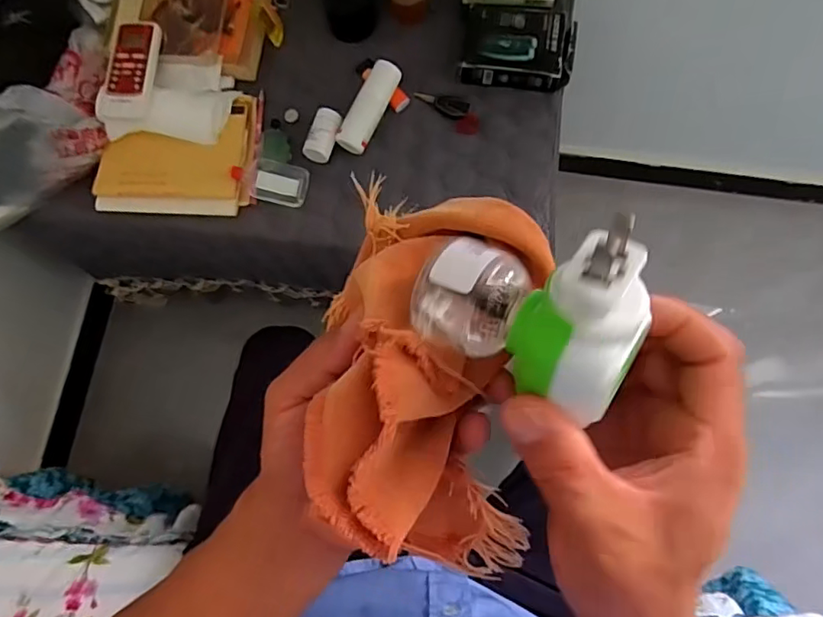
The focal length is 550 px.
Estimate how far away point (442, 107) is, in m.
0.690
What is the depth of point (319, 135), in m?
0.669
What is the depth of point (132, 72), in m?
0.658
